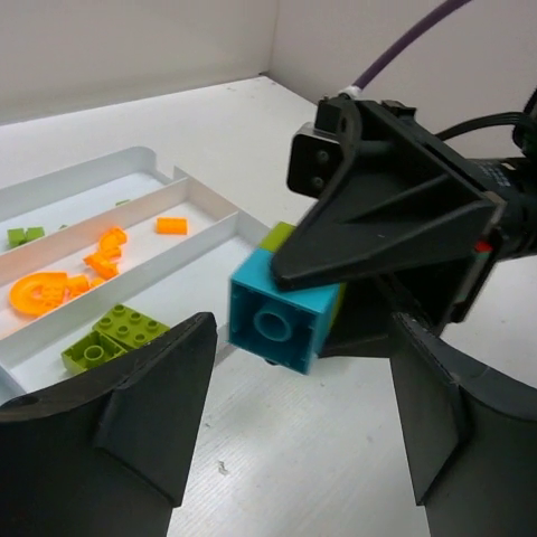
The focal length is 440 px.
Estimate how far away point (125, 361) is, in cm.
9.9
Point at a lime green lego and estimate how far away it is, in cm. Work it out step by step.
Position in the image: (124, 324)
Opposite edges: (122, 346), (139, 312)
Apparent span = √((139 − 122)² + (346 − 312)²) = 38 px
Real span ≈ 3.2 cm
Distance from the camera = focal length × real span / apparent span = 440 × 3.2 / 38 = 37.1 cm
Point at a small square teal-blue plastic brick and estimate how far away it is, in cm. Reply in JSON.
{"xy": [281, 327], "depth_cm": 14.5}
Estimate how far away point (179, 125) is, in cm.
63.8
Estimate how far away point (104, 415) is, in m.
0.075
